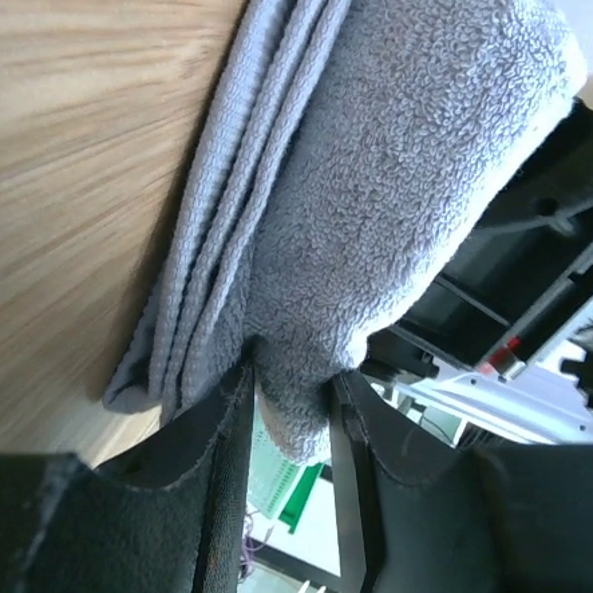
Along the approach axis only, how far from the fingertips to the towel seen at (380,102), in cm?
2.6 cm

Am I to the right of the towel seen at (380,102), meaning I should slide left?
no

